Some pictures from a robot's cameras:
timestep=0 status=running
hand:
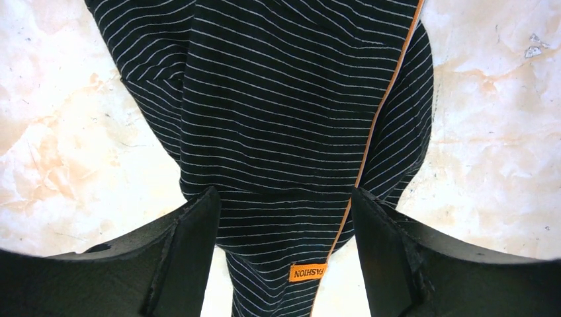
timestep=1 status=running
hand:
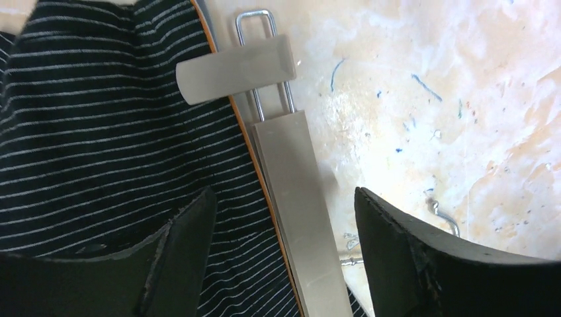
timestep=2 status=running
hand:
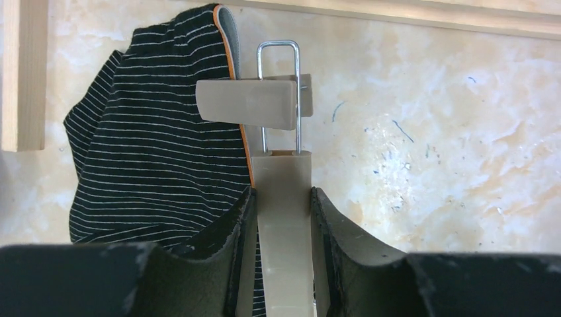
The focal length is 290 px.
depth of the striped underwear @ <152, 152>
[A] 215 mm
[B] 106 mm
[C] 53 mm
[A] 215 mm
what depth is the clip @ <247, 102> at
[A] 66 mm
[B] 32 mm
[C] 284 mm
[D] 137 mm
[D] 137 mm
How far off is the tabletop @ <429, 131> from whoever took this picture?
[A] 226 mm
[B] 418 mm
[A] 226 mm
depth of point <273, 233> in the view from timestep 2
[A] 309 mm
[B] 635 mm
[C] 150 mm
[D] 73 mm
[C] 150 mm
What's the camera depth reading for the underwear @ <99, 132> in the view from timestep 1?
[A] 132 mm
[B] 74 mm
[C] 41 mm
[A] 132 mm
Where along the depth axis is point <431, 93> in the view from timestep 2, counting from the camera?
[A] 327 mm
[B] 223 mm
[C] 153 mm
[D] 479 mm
[B] 223 mm
